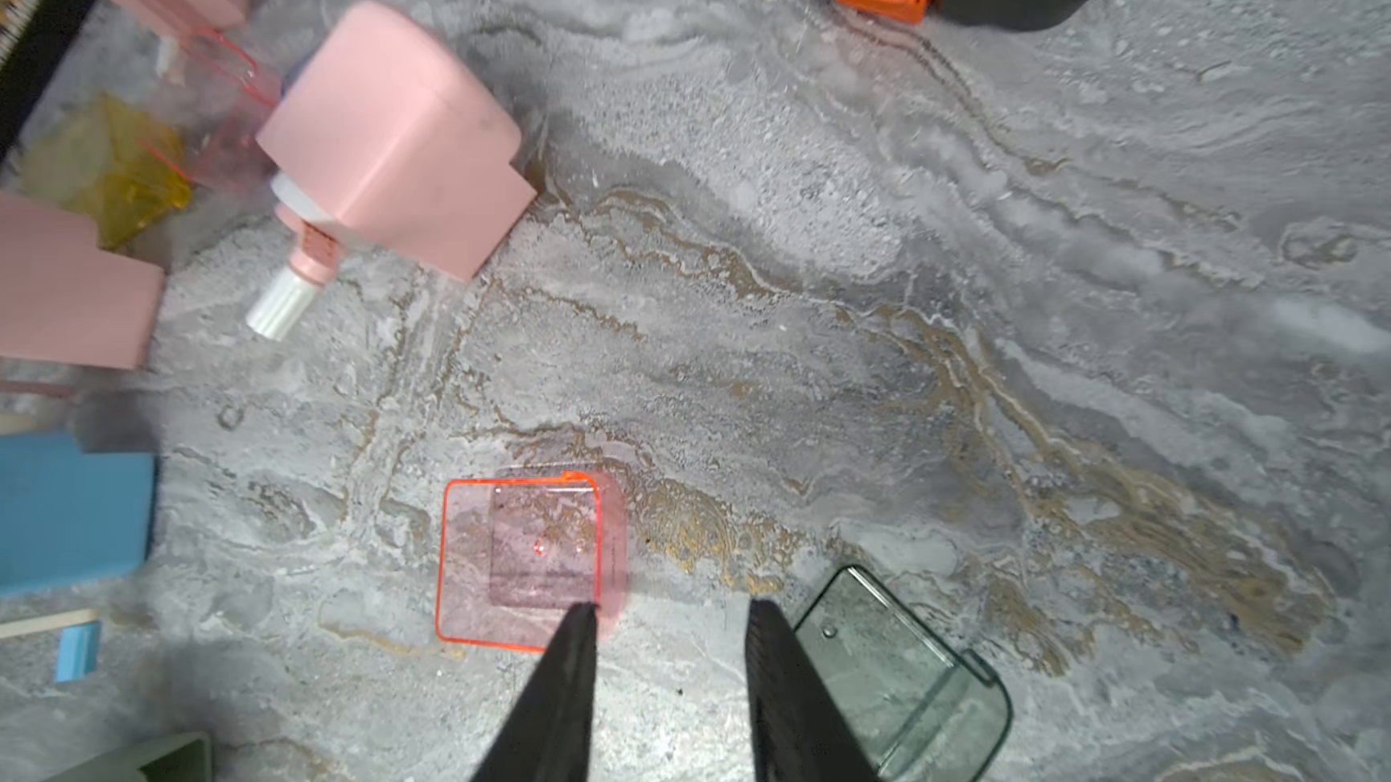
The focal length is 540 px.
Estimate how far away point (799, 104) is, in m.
0.230
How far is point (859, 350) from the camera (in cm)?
20.5
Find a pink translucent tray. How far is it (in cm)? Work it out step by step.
Location: (525, 565)
Opposite edges: (438, 561), (628, 561)
Span in the image = 628 − 438 = 190 px
Actual span ≈ 8.0 cm
Distance = focal length × actual span / span in the image = 540 × 8.0 / 190 = 22.7 cm
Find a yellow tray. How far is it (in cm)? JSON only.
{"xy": [113, 167], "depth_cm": 25.6}
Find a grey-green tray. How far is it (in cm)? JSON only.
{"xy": [898, 682], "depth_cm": 18.2}
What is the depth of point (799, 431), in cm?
20.4
